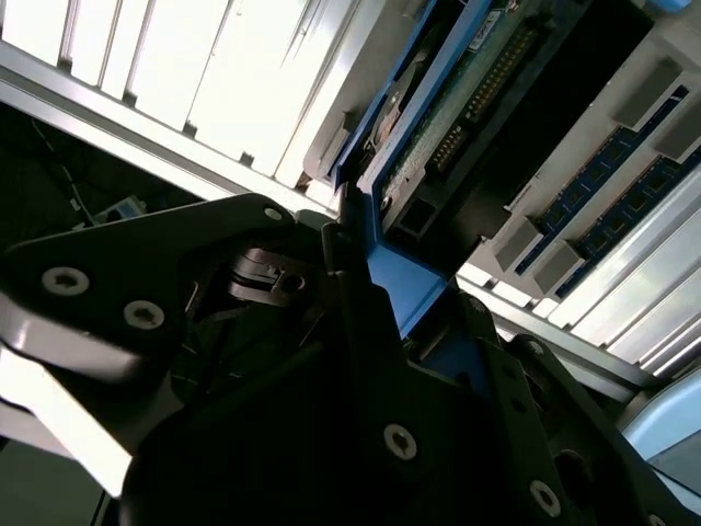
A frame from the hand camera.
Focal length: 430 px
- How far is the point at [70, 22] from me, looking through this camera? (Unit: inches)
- 9.7 inches.
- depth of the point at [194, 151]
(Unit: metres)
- 0.283 metres.
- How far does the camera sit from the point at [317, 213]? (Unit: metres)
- 0.132 metres.
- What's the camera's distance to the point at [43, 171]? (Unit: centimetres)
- 115.0 centimetres.
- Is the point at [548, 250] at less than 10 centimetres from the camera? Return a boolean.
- False
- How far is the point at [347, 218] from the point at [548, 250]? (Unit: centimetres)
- 21.3 centimetres.
